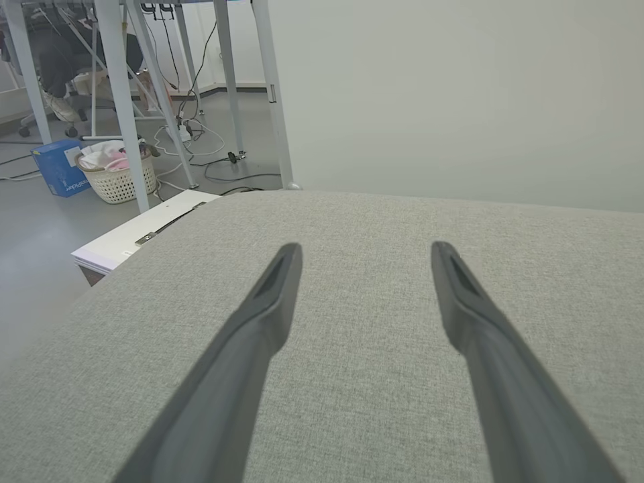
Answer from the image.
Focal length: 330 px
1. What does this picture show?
A two-fingered gripper is held open over an empty grey fabric-like surface, with a white panel behind it and a cluttered floor with cables, a basket and a blue box in the background.
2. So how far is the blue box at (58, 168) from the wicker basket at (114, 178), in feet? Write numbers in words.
one foot
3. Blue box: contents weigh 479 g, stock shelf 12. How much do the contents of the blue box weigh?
The contents of the blue box weigh 479 g.
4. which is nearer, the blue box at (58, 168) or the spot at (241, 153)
the blue box at (58, 168)
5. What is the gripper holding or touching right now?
The gripper isn't holding anything.
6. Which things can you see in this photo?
Two gripper fingers, a grey surface, a white panel, a blue box, a basket with cloth-like items in it, metal legs, and cables on the floor.
